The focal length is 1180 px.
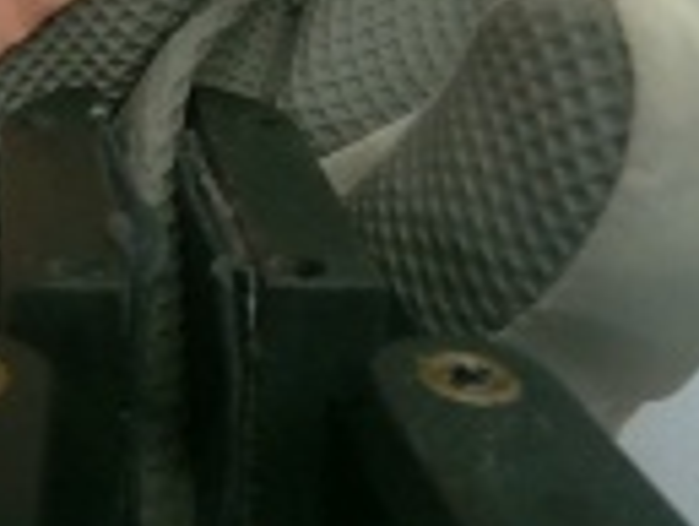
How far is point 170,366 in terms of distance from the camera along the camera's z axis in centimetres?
8.6

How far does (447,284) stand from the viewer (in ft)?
0.281

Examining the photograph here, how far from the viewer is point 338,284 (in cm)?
7.5

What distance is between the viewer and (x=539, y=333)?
85mm

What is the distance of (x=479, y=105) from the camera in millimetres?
81

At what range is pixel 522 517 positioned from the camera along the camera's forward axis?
0.062 metres

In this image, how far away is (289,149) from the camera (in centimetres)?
9.0

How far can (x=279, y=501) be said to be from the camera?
79 mm

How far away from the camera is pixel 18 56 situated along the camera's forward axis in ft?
0.318
